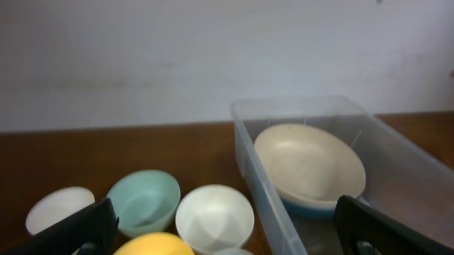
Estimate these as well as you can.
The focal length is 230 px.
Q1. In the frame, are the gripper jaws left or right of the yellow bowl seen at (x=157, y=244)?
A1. right

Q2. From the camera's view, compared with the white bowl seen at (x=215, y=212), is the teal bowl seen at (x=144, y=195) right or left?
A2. left

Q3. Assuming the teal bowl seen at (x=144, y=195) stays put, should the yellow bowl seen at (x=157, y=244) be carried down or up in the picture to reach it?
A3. up

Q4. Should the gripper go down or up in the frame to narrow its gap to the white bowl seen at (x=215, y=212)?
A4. down

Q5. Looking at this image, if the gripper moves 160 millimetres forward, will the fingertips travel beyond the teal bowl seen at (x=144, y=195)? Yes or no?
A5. no

